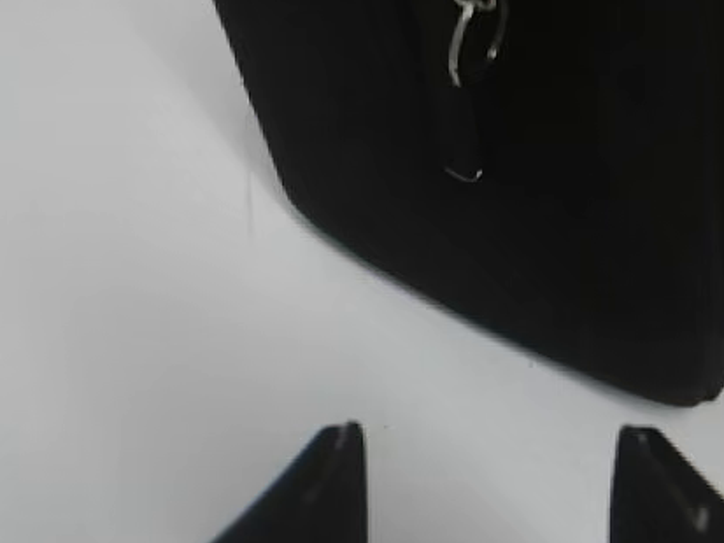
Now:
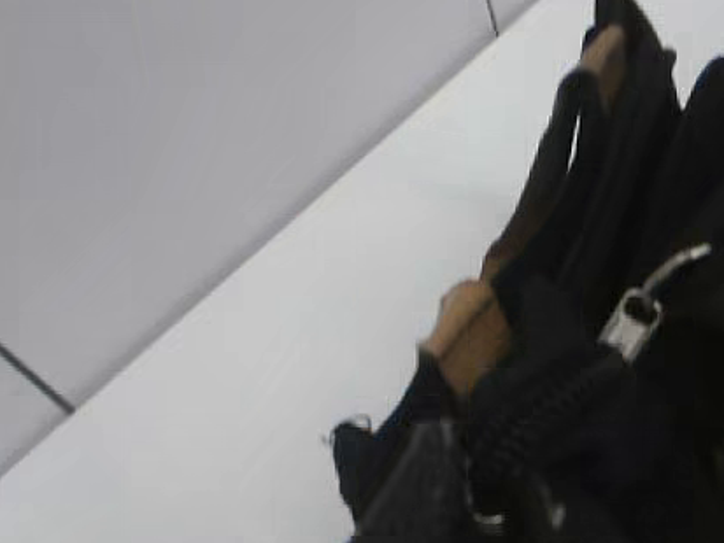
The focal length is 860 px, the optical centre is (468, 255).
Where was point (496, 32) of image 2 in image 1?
out of view
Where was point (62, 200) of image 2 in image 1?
out of view
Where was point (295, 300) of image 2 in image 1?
out of view
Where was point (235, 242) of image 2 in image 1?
out of view
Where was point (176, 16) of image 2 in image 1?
out of view
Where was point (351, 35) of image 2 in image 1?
out of view
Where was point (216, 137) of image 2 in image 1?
out of view
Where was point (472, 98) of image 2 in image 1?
out of view
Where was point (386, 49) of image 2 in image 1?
out of view
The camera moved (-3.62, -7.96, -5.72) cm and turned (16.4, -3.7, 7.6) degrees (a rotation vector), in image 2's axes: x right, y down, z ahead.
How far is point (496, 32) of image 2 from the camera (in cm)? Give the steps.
Match in image 1: out of view, so can't triangulate
Depth: about 68.3 cm
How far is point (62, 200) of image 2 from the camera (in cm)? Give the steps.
Match in image 1: out of view, so can't triangulate
Depth: about 48.5 cm
